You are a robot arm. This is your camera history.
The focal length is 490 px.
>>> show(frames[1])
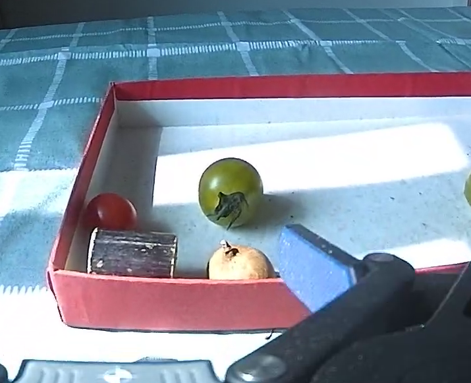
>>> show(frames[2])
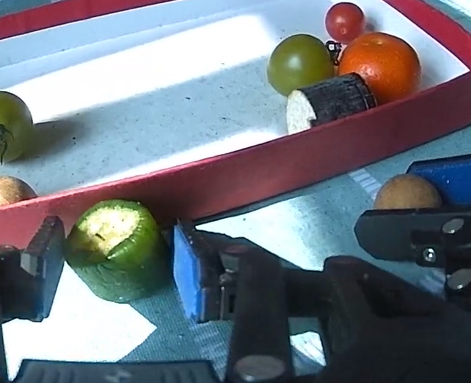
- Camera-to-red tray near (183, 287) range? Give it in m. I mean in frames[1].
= 0.177
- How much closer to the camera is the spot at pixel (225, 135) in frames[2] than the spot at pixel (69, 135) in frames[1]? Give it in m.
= 0.090
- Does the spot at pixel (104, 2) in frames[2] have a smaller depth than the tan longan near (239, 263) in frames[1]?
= No
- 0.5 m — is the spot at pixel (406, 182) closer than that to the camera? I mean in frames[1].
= Yes
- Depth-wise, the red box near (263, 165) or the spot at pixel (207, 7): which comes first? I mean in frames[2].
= red box near (263, 165)
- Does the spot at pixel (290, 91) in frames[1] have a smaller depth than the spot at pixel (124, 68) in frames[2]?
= No
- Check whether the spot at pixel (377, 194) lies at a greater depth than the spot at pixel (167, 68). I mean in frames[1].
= No
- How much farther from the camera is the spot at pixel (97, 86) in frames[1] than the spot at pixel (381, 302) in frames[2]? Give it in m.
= 0.312
